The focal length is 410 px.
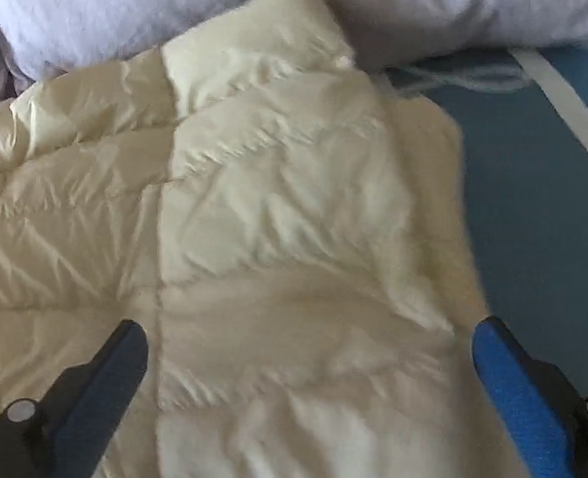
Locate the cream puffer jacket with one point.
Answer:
(179,278)

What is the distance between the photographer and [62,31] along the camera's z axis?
190 mm

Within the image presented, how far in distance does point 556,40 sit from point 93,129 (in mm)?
305

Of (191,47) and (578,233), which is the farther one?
(191,47)

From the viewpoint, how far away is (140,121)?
0.195m

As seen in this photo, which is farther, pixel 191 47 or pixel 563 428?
pixel 191 47

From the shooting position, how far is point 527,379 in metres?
0.075

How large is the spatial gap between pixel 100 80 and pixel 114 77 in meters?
0.010

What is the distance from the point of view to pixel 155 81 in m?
0.202

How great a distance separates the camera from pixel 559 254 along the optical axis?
14.8 cm

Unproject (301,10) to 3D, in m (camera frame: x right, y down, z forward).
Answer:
(0.002, -0.107, 0.173)

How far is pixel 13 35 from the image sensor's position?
0.193 m

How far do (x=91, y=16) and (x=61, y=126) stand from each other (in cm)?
6.4

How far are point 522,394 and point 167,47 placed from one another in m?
0.223

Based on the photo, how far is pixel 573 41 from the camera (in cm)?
22.1

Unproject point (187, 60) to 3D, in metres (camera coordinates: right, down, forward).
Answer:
(-0.056, -0.091, 0.193)

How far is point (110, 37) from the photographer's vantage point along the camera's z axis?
19.5 cm

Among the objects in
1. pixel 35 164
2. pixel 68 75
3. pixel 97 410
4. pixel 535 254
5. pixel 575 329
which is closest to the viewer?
pixel 97 410
